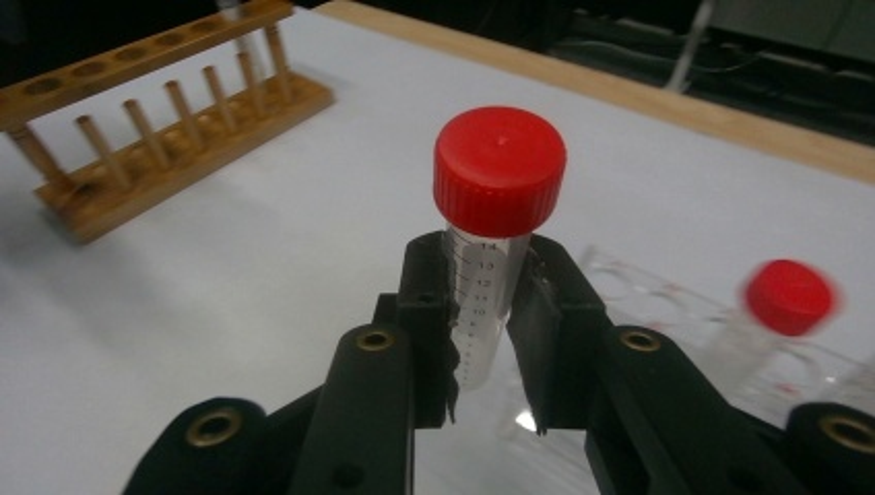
required jaw opening for the smooth red plastic cap seen at (500, 147): 1.7 cm
measured depth of the smooth red plastic cap seen at (500, 147): 6.1 cm
